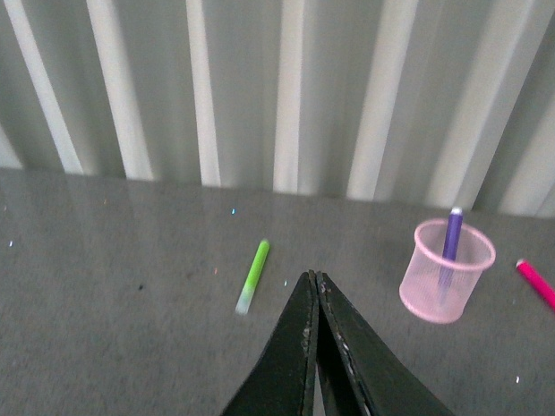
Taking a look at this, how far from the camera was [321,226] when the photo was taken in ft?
2.01

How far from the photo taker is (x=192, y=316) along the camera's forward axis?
1.423ft

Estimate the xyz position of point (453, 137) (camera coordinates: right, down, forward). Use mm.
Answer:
(309, -124, 627)

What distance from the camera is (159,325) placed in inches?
16.53

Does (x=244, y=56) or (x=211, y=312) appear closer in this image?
(x=211, y=312)

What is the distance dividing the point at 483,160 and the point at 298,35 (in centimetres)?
39.0

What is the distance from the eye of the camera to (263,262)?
0.51 meters

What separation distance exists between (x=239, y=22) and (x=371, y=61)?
0.22 metres

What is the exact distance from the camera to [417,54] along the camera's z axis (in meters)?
0.54

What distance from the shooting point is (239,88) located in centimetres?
61.7

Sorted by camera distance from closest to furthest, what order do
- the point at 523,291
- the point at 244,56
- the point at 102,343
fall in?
the point at 102,343 < the point at 523,291 < the point at 244,56

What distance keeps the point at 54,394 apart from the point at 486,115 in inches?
26.97

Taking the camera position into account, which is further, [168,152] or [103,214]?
[168,152]

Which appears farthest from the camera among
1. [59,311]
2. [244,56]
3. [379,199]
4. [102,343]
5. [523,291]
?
[379,199]

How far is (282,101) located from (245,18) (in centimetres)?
13.9

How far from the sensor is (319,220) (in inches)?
24.81

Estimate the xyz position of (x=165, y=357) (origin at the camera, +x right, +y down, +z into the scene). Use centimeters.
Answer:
(-12.2, 16.2, 38.3)

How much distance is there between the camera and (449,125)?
0.63 m

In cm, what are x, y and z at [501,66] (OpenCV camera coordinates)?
(33.4, -21.1, 53.1)

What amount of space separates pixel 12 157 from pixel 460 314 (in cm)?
86.5

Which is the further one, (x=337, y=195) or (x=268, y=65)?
(x=337, y=195)

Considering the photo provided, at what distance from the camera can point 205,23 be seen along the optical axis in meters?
0.53

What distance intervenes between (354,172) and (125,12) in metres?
0.46
